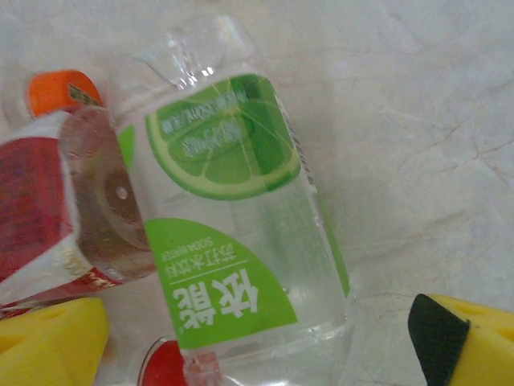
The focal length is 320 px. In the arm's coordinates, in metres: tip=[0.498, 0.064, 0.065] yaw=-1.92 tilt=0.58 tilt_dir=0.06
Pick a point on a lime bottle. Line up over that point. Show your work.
Lime bottle: at (234, 242)
Where the gripper would land: (258, 313)
Gap right in the picture ≈ -0.004 m
Gap up in the picture ≈ 0.021 m
Picture right, in the arm's axes = (cos(yaw), sin(yaw)) = (cos(-1.92), sin(-1.92)) = (-0.342, -0.940)
Picture up, in the arm's axes = (-sin(yaw), cos(yaw)) = (0.940, -0.342)
Move = gap right × picture right + gap up × picture up = -0.004 × (-0.342, -0.940) + 0.021 × (0.940, -0.342) = (0.021, -0.003) m
Target = tip + move = (0.498, 0.064) + (0.021, -0.003) = (0.519, 0.061) m
Distance to move = √(0.021² + (-0.003)²) = 0.021 m
Lined up before the move (within 0.02 m)? 0.021 ≥ 0.02, so no
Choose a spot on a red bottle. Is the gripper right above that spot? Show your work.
Red bottle: at (48, 209)
Where the gripper would land: (258, 313)
Gap right in the picture ≈ -0.061 m
Gap up in the picture ≈ 0.031 m
Picture right, in the arm's axes = (cos(yaw), sin(yaw)) = (cos(-1.92), sin(-1.92)) = (-0.342, -0.940)
Picture up, in the arm's axes = (-sin(yaw), cos(yaw)) = (0.940, -0.342)
Move = gap right × picture right + gap up × picture up = -0.061 × (-0.342, -0.940) + 0.031 × (0.940, -0.342) = (0.050, 0.047) m
Target = tip + move = (0.498, 0.064) + (0.050, 0.047) = (0.548, 0.111) m
Distance to move = √(0.050² + 0.047²) = 0.069 m
Lined up (within 0.02 m)? 0.069 ≥ 0.02, so no
